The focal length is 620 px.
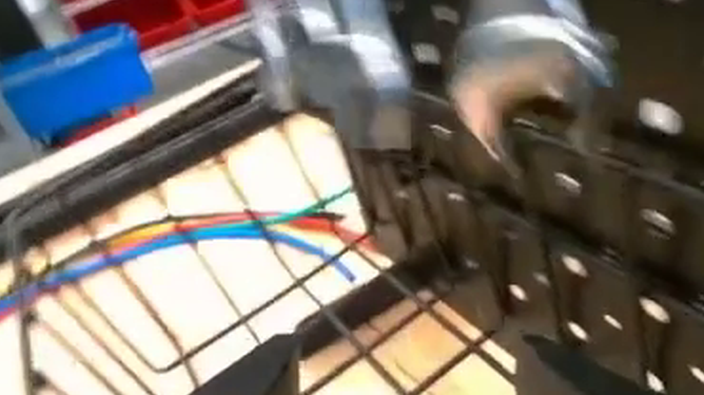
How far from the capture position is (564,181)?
157mm

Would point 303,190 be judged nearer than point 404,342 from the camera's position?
No

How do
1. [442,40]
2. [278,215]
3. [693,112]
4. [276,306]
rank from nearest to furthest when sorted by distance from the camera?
[693,112]
[442,40]
[276,306]
[278,215]

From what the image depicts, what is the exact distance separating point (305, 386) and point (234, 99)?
1.078 feet

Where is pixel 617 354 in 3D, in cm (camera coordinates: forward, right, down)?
(16.9, 7.5, 4.4)

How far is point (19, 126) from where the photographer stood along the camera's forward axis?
2.146 m

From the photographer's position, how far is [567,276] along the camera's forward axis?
173 millimetres

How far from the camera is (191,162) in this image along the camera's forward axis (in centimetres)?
49.5

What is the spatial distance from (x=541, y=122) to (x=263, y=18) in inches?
3.30

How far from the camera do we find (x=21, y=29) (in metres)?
2.869

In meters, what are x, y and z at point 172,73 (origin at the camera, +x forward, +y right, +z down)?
(3.235, -0.927, -0.637)

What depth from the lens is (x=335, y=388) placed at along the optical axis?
0.260m

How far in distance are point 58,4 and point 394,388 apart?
312.9cm

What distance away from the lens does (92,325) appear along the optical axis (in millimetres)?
352

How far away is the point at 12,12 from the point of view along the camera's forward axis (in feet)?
9.284

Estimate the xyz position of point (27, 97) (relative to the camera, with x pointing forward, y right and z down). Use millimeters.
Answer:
(2176, -1133, -346)

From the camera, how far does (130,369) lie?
0.309 meters

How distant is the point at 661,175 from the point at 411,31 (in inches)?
3.30

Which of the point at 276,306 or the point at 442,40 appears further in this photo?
the point at 276,306

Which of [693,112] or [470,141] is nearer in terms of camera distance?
[693,112]

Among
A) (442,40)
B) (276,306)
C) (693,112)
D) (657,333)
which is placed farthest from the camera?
(276,306)

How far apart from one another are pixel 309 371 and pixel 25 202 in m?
0.330

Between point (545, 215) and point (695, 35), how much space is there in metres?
0.070
